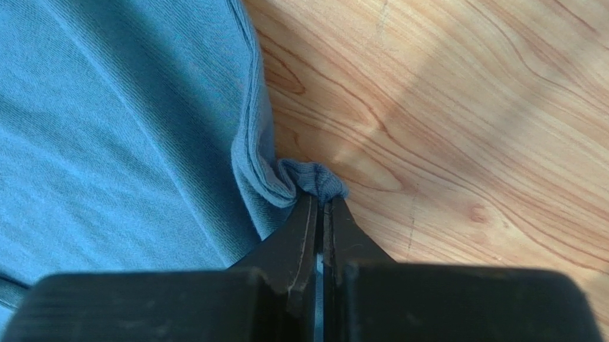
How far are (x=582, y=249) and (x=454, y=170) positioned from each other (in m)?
0.063

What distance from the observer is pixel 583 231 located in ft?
0.457

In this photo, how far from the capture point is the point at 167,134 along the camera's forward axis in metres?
0.142

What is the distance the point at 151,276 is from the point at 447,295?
26mm

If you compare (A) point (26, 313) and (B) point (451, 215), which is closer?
(A) point (26, 313)

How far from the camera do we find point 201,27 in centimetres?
12.3

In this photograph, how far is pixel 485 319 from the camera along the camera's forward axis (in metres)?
0.031

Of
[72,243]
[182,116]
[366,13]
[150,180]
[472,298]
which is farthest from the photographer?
[72,243]

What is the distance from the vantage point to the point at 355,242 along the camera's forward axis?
0.095m

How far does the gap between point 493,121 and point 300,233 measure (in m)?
0.074

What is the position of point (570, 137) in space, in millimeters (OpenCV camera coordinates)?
(88, -11, 120)

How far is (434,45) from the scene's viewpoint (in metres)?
0.113

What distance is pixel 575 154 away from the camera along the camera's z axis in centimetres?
12.3

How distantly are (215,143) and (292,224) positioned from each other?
55mm

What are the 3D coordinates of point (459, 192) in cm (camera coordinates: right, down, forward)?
(5.8, 0.8, 14.0)

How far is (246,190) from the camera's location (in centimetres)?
14.5

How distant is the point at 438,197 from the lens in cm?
14.3

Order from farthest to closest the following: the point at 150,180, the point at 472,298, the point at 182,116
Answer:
the point at 150,180 > the point at 182,116 > the point at 472,298

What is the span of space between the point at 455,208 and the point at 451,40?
0.064 m

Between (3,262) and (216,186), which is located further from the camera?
(3,262)

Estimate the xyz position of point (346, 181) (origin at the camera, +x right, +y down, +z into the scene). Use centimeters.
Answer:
(1.6, 0.4, 14.6)

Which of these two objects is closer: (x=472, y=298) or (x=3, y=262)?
(x=472, y=298)
